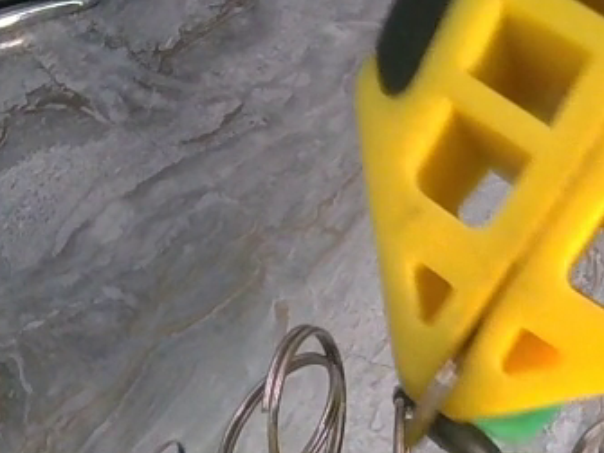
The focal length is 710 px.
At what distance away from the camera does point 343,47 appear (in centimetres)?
39.6

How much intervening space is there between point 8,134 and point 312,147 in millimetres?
146

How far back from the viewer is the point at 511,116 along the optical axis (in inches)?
2.66

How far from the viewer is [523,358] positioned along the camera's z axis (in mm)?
74

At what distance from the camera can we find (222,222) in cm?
32.3

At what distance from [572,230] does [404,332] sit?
2.2 centimetres

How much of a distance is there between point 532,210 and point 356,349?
0.723 ft

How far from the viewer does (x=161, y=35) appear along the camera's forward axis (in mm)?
404

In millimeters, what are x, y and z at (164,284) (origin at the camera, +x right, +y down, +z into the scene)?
(-56, 24, 303)

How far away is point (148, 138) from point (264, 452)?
16.9 centimetres

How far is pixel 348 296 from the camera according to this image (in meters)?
0.298

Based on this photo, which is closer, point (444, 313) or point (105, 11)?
point (444, 313)

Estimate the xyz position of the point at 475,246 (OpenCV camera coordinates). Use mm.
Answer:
(18, 2, 72)

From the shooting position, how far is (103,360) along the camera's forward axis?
0.927 feet

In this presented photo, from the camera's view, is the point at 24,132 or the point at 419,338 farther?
the point at 24,132

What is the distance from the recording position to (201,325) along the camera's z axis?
0.955 feet

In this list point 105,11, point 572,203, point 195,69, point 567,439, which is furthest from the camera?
point 105,11

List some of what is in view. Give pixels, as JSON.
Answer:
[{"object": "green key", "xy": [536, 423]}, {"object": "keyring", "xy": [283, 403]}]
